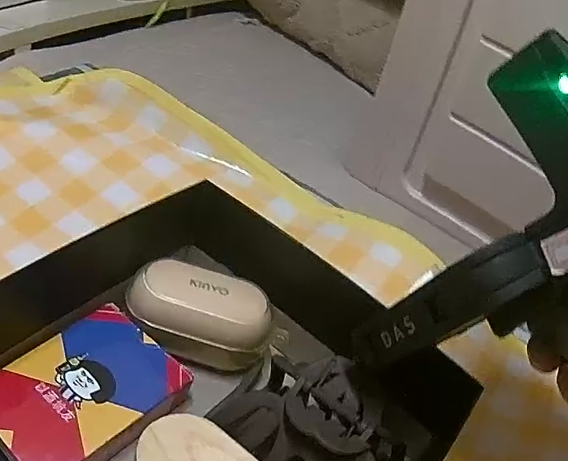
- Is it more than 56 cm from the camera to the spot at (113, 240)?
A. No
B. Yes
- A
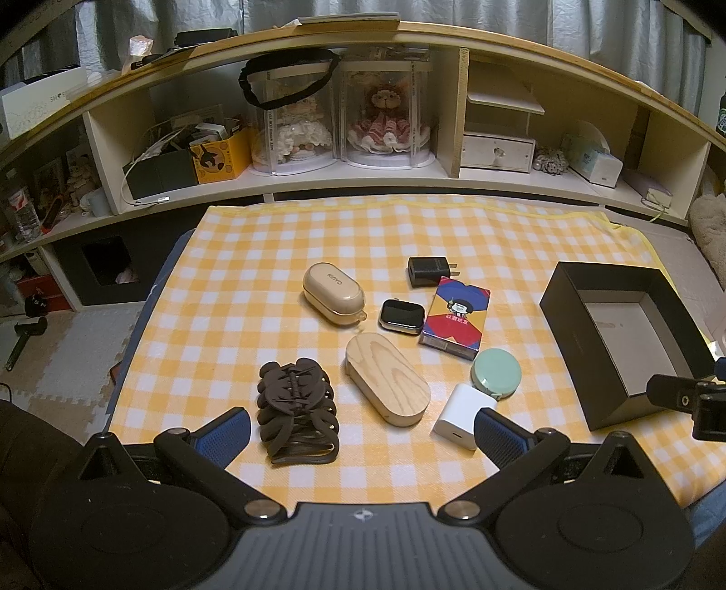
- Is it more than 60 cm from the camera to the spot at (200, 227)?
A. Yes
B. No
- B
